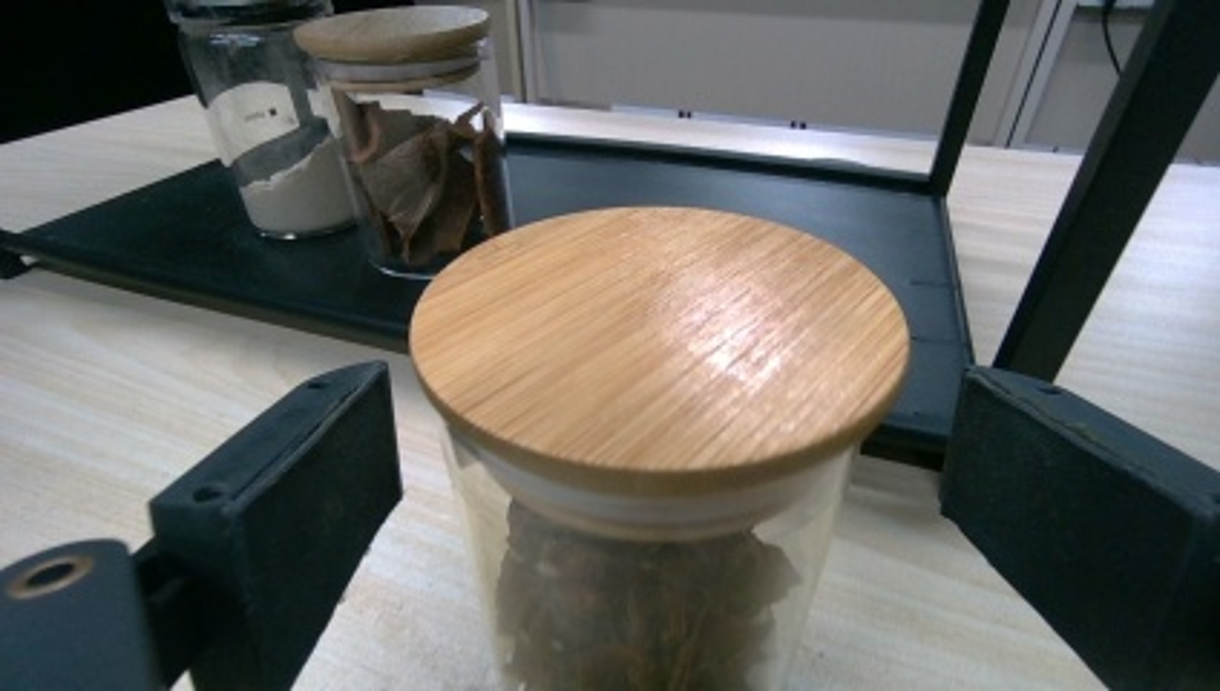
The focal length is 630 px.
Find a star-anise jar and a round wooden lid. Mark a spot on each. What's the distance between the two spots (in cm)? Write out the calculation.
Star-anise jar: at (401, 59), depth ≈ 20.0 cm
Round wooden lid: at (657, 349), depth ≈ 7.8 cm
Difference across the image ≈ 11.8 cm
Depth difference = 20.0 - 7.8 = 12.2 cm
Straight-line distance = sqrt(difference across the image^2 + depth difference^2) = sqrt(11.8^2 + 12.2^2) = 17.0 cm
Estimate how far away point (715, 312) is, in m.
0.085
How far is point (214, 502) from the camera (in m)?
0.049
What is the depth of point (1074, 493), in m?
0.072
